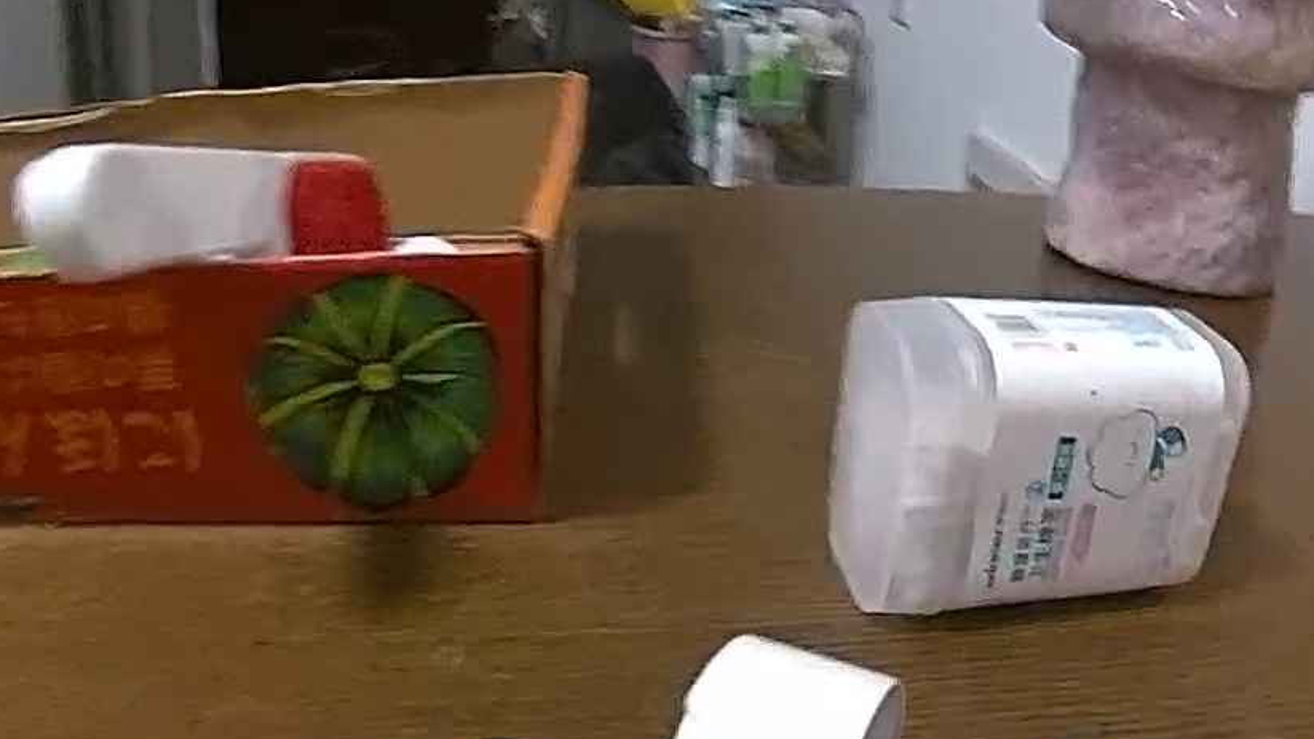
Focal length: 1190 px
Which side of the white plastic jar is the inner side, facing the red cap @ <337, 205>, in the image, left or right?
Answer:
Left.
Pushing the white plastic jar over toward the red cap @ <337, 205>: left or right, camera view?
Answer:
Left.
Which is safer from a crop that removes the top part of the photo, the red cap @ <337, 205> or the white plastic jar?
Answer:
The white plastic jar.
